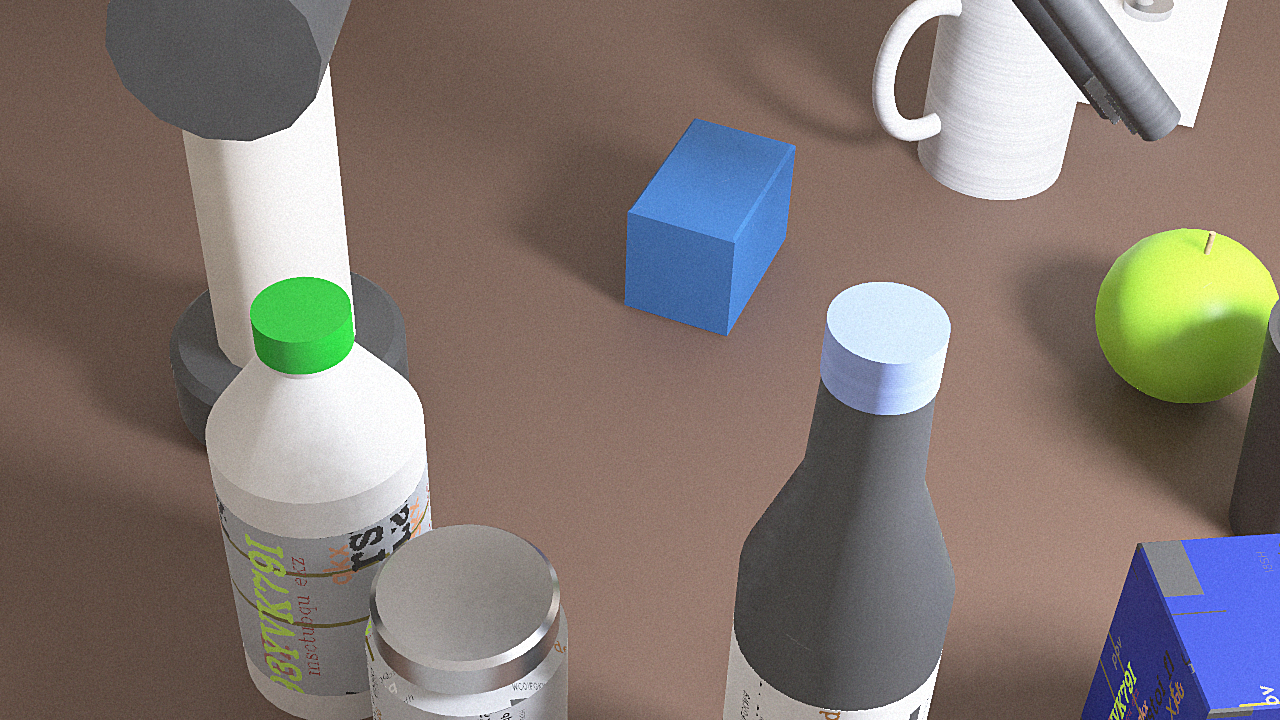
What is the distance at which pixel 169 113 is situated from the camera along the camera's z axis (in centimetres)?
60.8

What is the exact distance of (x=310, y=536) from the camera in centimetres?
56.3

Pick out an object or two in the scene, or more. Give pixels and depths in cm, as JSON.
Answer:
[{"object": "mug", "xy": [981, 99], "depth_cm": 82.4}, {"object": "jar", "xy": [467, 629], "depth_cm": 52.5}]

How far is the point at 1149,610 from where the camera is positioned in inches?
21.08

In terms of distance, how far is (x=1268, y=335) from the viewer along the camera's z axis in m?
0.65

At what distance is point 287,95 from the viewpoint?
1.965 ft

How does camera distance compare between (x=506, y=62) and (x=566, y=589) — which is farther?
(x=506, y=62)

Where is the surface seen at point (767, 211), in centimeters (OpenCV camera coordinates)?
(5.5, -6.4, 78.1)

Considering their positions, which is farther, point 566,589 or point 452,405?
point 452,405

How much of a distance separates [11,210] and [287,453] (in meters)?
0.34

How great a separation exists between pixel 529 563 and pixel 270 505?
8.2 centimetres

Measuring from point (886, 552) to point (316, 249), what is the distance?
0.29m

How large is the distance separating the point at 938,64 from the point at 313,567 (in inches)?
16.19

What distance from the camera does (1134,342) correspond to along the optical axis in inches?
28.62

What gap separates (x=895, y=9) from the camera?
979 millimetres

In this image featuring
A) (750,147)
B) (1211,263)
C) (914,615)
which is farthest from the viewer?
(750,147)

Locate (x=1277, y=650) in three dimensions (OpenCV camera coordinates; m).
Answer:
(0.180, 0.082, 0.513)

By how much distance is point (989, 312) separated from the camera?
0.80m
